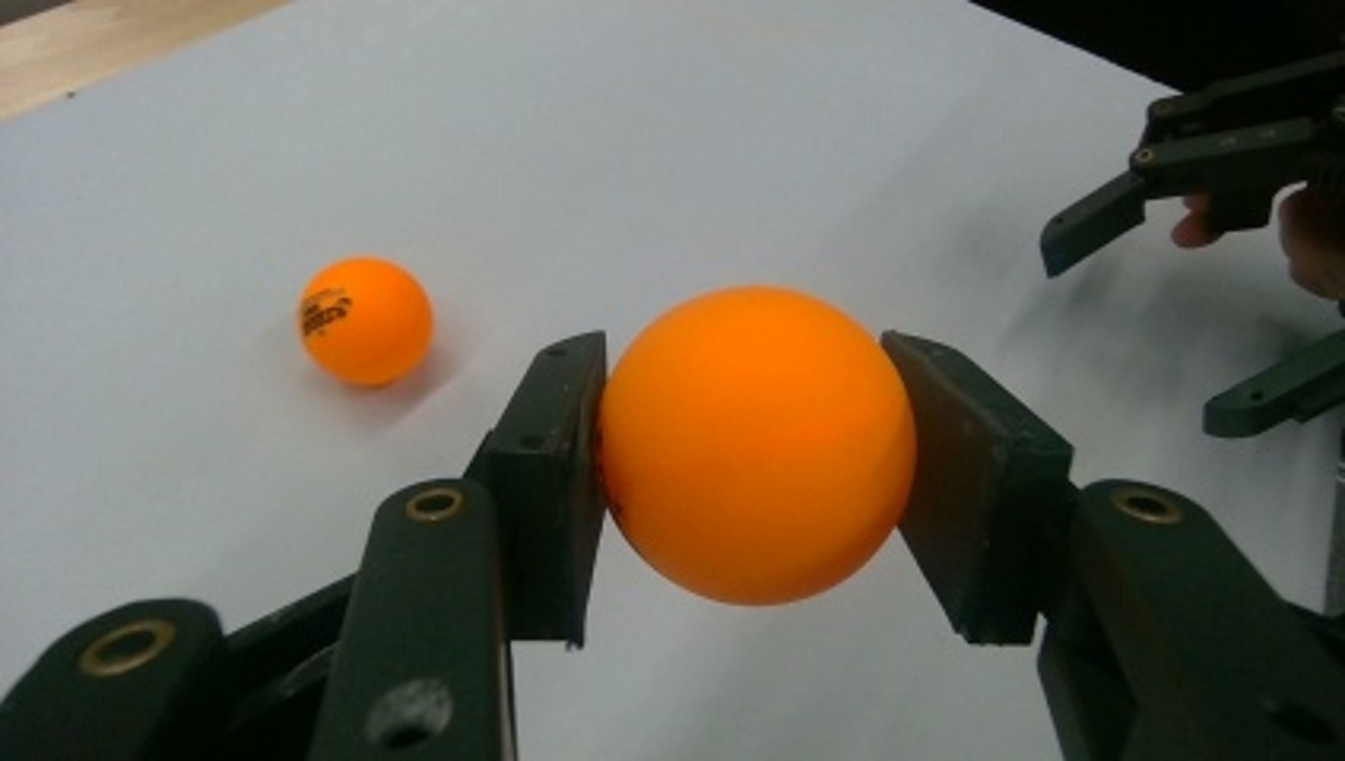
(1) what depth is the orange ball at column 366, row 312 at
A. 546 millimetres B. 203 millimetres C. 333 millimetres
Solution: B
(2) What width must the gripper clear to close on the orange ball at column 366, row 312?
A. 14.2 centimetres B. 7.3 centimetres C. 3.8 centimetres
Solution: C
